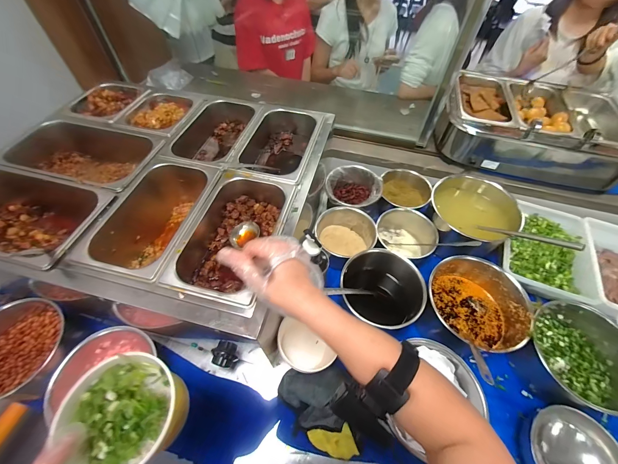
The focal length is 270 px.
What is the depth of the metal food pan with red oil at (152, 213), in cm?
52.9
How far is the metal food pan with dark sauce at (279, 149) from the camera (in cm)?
64.5
